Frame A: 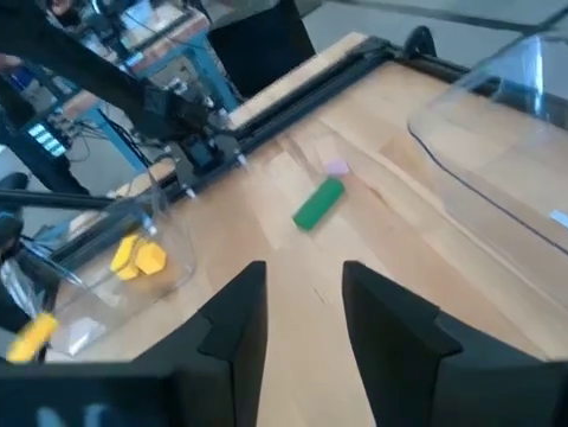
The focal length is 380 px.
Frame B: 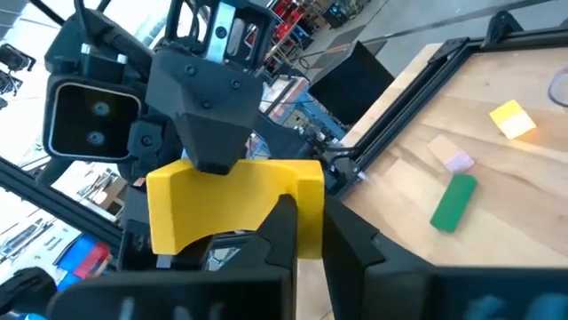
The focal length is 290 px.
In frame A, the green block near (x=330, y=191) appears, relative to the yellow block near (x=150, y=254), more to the right.
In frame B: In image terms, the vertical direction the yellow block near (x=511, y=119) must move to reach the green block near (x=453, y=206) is down.
